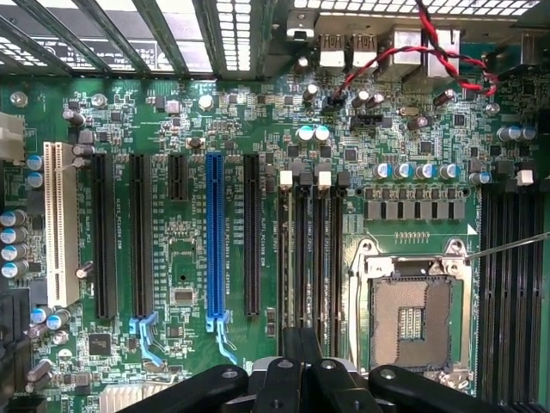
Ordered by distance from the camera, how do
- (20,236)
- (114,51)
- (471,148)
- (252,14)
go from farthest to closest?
(471,148) > (20,236) > (114,51) > (252,14)

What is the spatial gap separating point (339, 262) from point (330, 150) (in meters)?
0.066

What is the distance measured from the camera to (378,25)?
0.552 ft

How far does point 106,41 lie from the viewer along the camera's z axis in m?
0.152

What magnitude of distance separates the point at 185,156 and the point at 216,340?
10.2 cm

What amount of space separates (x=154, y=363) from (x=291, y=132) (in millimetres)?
148

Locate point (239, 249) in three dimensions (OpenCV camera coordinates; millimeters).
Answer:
(-20, 23, 197)

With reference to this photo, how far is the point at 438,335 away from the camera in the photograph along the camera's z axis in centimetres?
20.6

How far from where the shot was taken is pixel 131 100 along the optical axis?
0.188 m

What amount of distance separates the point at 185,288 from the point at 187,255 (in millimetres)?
19

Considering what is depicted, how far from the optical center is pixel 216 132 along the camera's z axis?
193 mm

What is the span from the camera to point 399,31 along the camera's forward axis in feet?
0.556

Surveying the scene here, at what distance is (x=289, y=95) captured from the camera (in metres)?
0.195

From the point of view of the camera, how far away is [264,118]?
195mm

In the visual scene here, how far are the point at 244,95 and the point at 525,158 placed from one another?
17.7 centimetres

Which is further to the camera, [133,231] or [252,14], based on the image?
[133,231]

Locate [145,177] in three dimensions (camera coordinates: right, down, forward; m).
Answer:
(-0.071, -0.018, 0.186)

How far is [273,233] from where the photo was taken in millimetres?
198

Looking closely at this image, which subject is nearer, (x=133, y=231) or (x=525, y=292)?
(x=133, y=231)

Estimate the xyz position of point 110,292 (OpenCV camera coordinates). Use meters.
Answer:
(-0.091, 0.046, 0.187)

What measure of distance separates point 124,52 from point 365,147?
0.137 m

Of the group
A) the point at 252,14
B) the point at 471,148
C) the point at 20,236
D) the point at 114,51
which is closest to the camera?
the point at 252,14

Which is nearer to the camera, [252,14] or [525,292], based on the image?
[252,14]
